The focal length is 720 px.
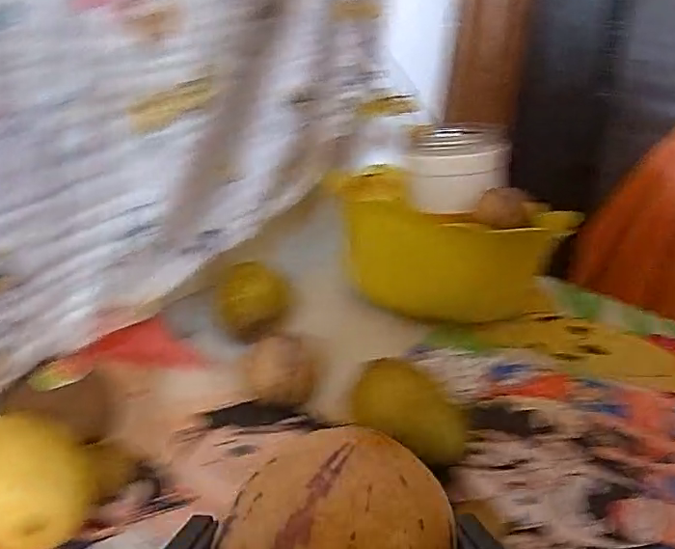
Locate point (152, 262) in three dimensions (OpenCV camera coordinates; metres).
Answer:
(-0.105, -0.008, 0.399)

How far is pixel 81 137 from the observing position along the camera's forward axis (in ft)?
0.966

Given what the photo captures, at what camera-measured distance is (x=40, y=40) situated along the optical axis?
0.840 feet

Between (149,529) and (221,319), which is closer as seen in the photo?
(149,529)

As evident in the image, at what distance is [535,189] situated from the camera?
0.934 meters

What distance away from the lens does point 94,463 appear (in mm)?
298

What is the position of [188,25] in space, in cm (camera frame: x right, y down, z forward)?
(-7.4, -12.7, 34.3)

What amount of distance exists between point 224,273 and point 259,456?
192mm

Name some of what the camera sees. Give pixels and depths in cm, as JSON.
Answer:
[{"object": "yellow bowl", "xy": [451, 263], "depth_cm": 54.8}, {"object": "cartoon mat", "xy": [663, 490], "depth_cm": 38.3}, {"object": "white jar", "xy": [456, 167], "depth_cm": 55.7}, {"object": "yellow lemon", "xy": [22, 480], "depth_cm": 24.3}]

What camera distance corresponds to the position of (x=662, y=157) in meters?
0.863

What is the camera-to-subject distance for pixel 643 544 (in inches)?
12.85

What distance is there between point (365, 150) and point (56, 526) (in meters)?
0.510

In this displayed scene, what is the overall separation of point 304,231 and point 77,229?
349 mm

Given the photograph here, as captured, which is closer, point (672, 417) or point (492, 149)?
point (672, 417)

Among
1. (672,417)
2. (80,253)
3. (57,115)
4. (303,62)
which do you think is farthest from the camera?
(303,62)

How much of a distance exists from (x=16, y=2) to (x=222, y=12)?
145 millimetres

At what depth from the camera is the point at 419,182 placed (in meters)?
0.576

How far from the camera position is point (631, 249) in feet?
2.970
